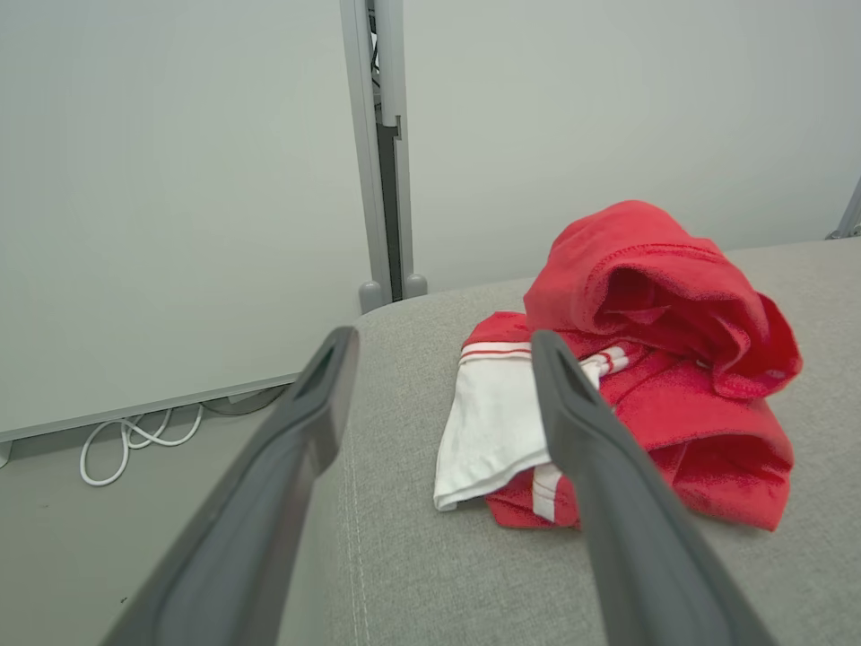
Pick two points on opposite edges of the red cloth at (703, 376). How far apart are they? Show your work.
Physical size ≈ 15.8 cm
Endpoints: (548, 257), (790, 444)
Apparent size = √((790 - 548)² + (444 - 257)²) = 306 px
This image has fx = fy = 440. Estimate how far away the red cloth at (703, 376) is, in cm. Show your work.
Distance from the camera = focal length × physical size / apparent size = 440 × 15.8 / 306 = 22.7 cm
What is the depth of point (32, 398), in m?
0.670
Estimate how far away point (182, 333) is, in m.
0.694
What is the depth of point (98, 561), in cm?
58.7
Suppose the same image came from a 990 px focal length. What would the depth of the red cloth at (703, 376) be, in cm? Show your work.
Distance from the camera = focal length × physical size / apparent size = 990 × 15.8 / 306 = 51.1 cm
